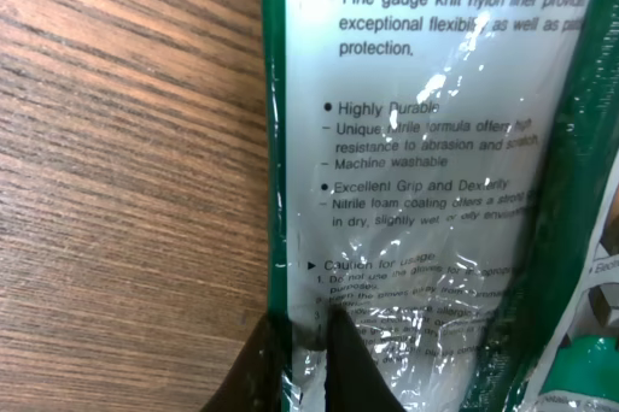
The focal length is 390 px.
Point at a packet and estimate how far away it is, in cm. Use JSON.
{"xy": [418, 63], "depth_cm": 7.0}
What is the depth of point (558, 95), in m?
0.077
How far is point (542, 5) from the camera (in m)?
0.069
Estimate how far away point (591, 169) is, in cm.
8.2
